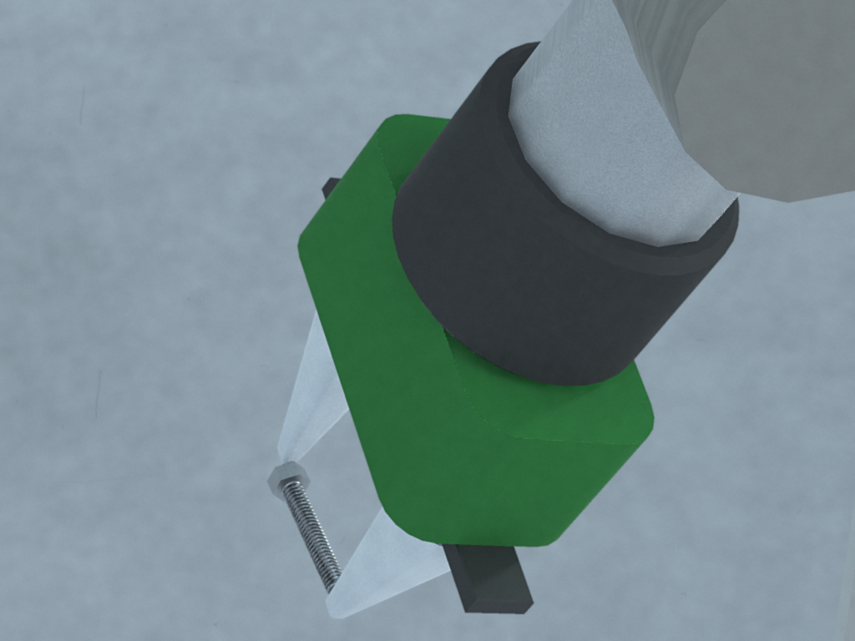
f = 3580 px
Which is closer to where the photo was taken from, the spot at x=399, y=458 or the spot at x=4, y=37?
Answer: the spot at x=399, y=458
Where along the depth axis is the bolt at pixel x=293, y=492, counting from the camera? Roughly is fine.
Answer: 1.0 m
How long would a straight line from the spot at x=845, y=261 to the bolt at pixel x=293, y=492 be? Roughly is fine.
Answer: 1.9 m
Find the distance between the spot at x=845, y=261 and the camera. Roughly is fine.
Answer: 2.8 m
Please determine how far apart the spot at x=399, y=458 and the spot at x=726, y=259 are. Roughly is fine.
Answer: 2.0 m
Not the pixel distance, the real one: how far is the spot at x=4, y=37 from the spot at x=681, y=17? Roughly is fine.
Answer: 2.3 m
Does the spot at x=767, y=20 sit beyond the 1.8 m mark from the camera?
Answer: no
